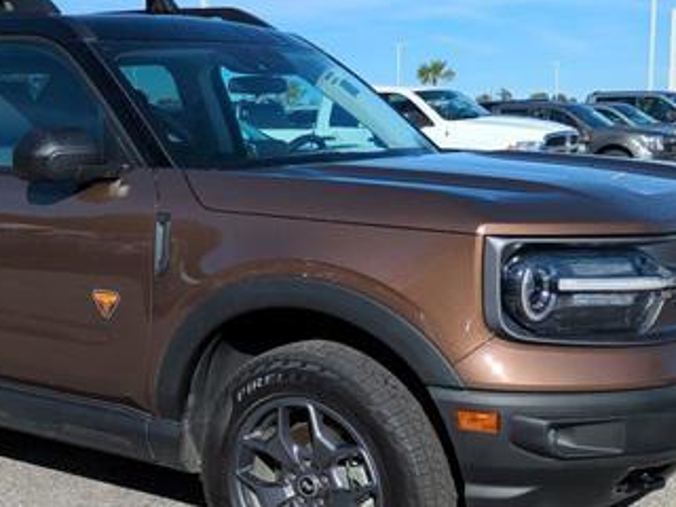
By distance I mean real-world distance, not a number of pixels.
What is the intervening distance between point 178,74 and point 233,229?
0.94 metres

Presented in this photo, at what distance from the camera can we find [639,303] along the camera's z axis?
3612 millimetres

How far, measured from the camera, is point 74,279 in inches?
168

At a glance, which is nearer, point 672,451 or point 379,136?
point 672,451

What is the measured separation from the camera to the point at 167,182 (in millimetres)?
4124

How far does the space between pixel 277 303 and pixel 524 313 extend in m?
0.77

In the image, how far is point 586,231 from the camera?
3569 mm

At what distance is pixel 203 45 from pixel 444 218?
169 cm

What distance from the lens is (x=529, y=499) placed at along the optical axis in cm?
357

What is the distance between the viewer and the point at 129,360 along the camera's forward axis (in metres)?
4.18

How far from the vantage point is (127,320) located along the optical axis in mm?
4169

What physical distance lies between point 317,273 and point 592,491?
1021 mm

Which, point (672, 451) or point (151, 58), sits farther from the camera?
point (151, 58)

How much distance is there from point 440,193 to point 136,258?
43.1 inches

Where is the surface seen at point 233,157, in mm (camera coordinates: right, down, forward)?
(-372, -341, 4322)

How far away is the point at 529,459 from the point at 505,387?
0.69ft

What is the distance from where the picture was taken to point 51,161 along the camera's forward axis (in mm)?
3988

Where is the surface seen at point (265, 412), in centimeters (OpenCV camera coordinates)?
(-24, 51, 392)

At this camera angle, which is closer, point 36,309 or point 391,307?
point 391,307

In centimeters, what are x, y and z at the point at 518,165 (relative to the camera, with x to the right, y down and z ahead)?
(64, -31, 444)

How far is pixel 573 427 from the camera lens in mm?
3473
